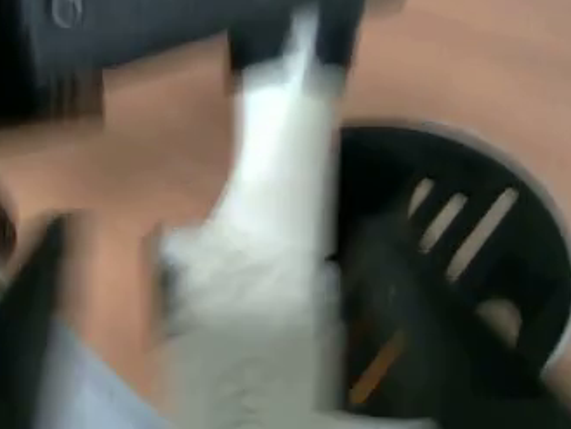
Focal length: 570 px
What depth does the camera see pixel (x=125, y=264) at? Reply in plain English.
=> I'd estimate 49.9 cm.
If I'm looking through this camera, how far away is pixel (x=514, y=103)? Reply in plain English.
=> It's roughly 59.1 cm from the lens.
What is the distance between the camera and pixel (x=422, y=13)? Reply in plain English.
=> Around 70.1 cm.
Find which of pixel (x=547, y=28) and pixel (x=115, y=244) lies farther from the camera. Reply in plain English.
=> It's pixel (x=547, y=28).
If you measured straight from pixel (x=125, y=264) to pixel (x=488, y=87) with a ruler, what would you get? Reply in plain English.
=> I get 39.6 cm.
